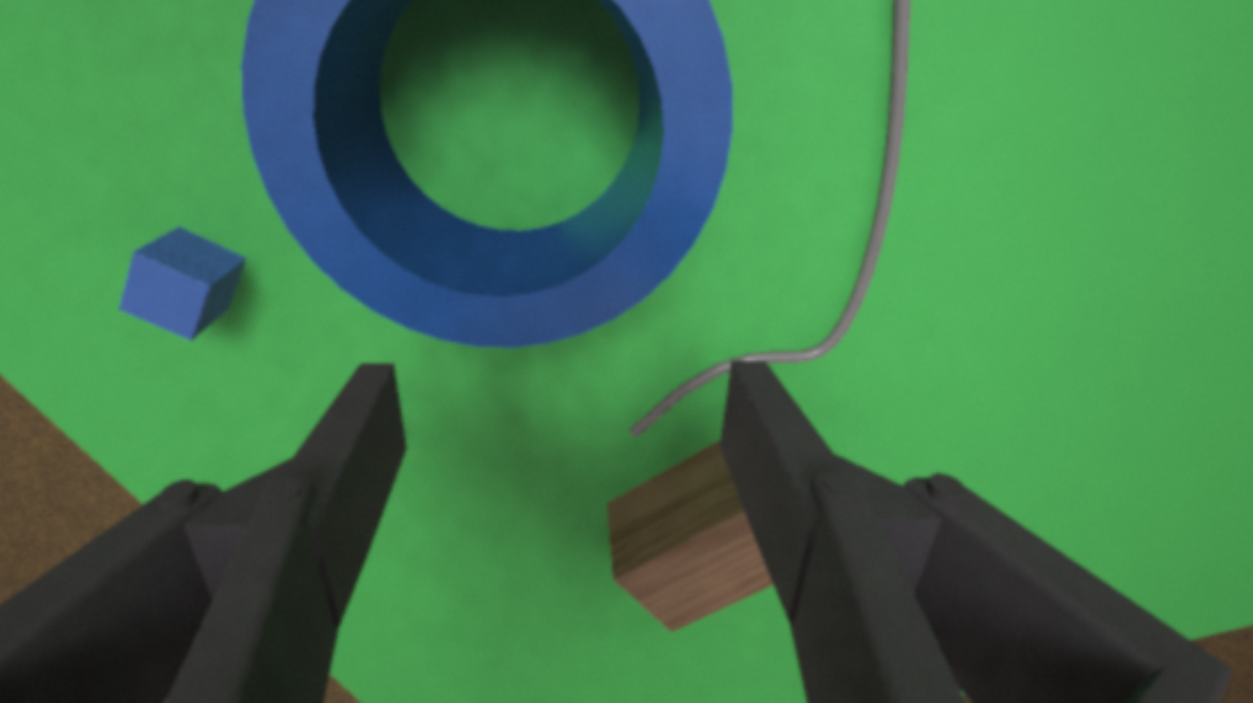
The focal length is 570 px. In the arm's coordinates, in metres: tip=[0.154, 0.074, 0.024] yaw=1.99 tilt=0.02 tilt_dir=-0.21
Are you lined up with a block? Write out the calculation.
Block: pixel (685, 542)
Going straight down, the gripper lands at: (565, 267)
Offset right in the picture ~ 0.041 m
Offset up in the picture ~ -0.087 m
Picture right, in the arm's axes = (cos(yaw), sin(yaw)) = (cos(1.99), sin(1.99)) = (-0.407, 0.913)
Picture up, in the arm's axes = (-sin(yaw), cos(yaw)) = (-0.913, -0.407)
Move = offset right * picture right + offset up * picture up = 0.041 * (-0.407, 0.913) + (-0.087) * (-0.913, -0.407) = (0.063, 0.073) m
Goal = tip + move = (0.154, 0.074) + (0.063, 0.073) = (0.217, 0.147) m
Distance to move = sqrt(0.063**2 + 0.073**2) = 0.096 m
Lined up (within 0.02 m)? 0.096 >= 0.02, so no
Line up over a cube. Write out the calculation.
Cube: pixel (181, 281)
Going straight down, the gripper lands at: (565, 267)
Offset right in the picture ~ -0.114 m
Offset up in the picture ~ 0.006 m, ignoring height (the point only appears below the landing spot because of the viewpoint)
Picture right, in the arm's axes = (cos(yaw), sin(yaw)) = (cos(1.99), sin(1.99)) = (-0.407, 0.913)
Picture up, in the arm's axes = (-sin(yaw), cos(yaw)) = (-0.913, -0.407)
Move = offset right * picture right + offset up * picture up = -0.114 * (-0.407, 0.913) + 0.006 * (-0.913, -0.407) = (0.041, -0.107) m
Goal = tip + move = (0.154, 0.074) + (0.041, -0.107) = (0.195, -0.033) m
Distance to move = sqrt(0.041**2 + (-0.107)**2) = 0.115 m
Lined up to begin with (within 0.02 m)? 0.115 >= 0.02, so no
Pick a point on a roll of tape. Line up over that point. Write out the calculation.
Roll of tape: pixel (357, 167)
Going straight down, the gripper lands at: (565, 267)
Offset right in the picture ~ -0.053 m
Offset up in the picture ~ 0.041 m
Picture right, in the arm's axes = (cos(yaw), sin(yaw)) = (cos(1.99), sin(1.99)) = (-0.407, 0.913)
Picture up, in the arm's axes = (-sin(yaw), cos(yaw)) = (-0.913, -0.407)
Move = offset right * picture right + offset up * picture up = -0.053 * (-0.407, 0.913) + 0.041 * (-0.913, -0.407) = (-0.016, -0.065) m
Goal = tip + move = (0.154, 0.074) + (-0.016, -0.065) = (0.138, 0.009) m
Distance to move = sqrt((-0.016)**2 + (-0.065)**2) = 0.067 m
Lined up to begin with (within 0.02 m)? 0.067 >= 0.02, so no
